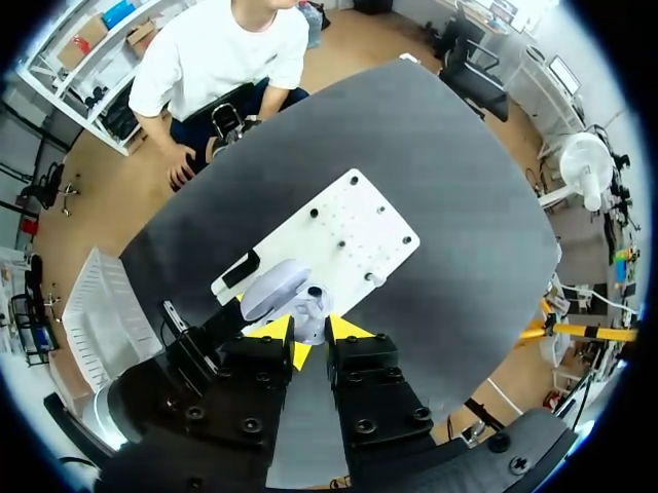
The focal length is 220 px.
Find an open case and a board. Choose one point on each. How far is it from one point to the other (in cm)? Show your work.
Open case: at (306, 308), depth ≈ 11.7 cm
Board: at (339, 231), depth ≈ 31.6 cm
Gap in the image plane ≈ 6.3 cm
Depth gap = 31.6 - 11.7 = 19.9 cm
Distance = √(gap in the image plane² + depth gap²) = √(6.3² + 19.9²) = 20.9 cm
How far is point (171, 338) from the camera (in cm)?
30.3
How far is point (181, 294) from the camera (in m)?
0.315
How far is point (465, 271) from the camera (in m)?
0.306
